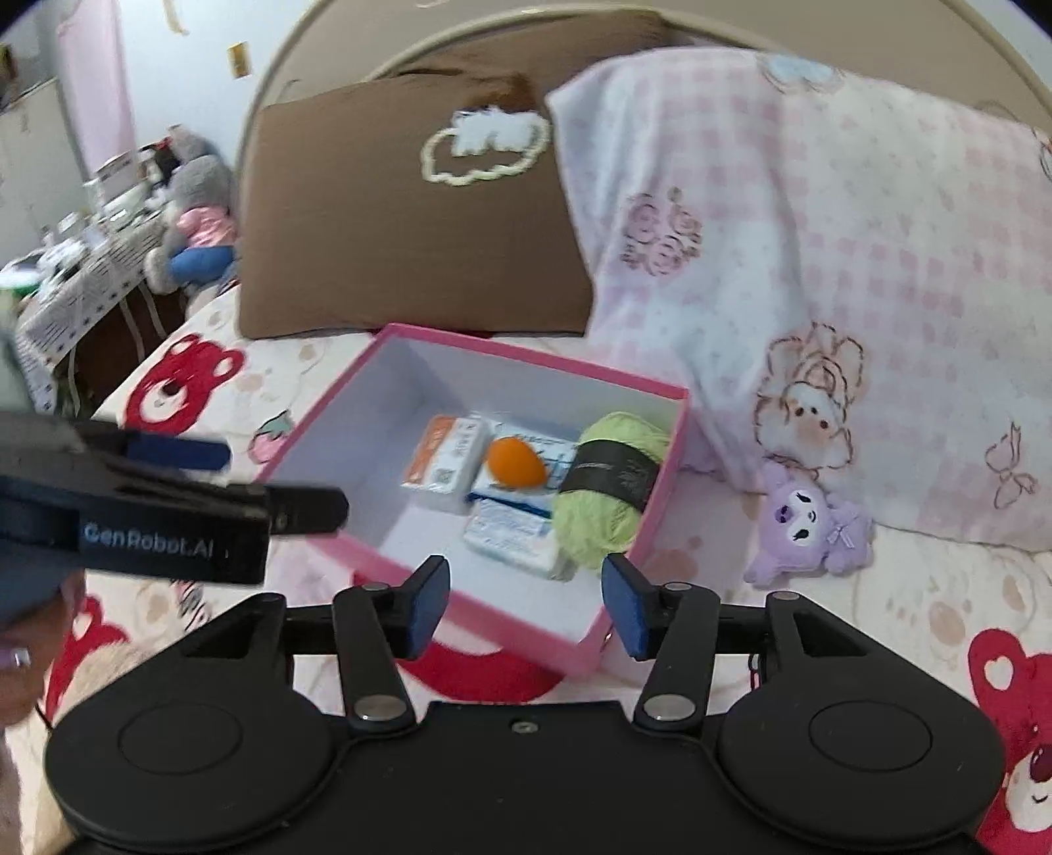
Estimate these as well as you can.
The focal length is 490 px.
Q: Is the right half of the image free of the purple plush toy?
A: no
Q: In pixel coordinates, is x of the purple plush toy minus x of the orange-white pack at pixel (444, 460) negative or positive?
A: positive
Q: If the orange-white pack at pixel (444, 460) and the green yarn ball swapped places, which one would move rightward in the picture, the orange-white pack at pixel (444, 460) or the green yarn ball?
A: the orange-white pack
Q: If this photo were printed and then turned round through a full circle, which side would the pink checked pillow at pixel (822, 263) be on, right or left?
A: right
